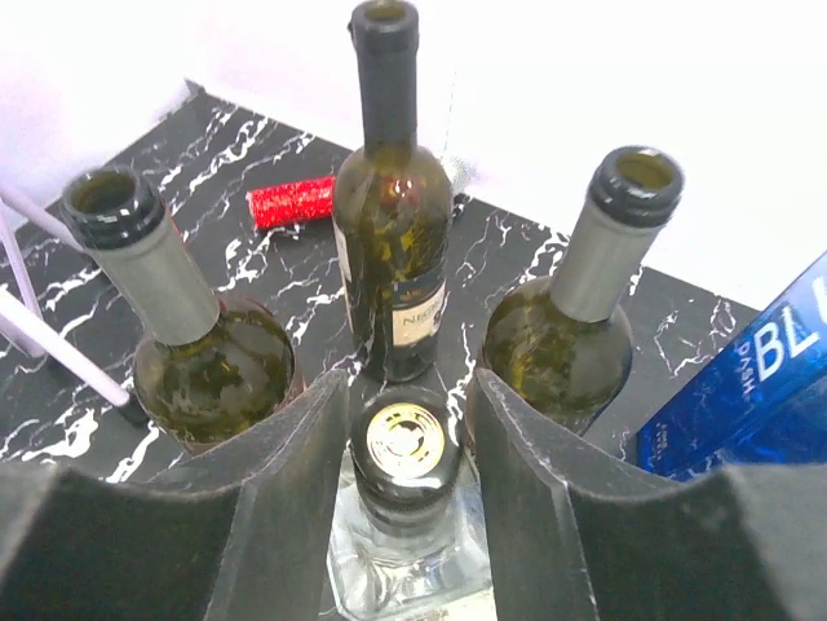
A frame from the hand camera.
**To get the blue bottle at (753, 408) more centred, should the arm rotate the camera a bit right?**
yes

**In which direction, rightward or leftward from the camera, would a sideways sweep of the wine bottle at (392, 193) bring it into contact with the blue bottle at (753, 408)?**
rightward

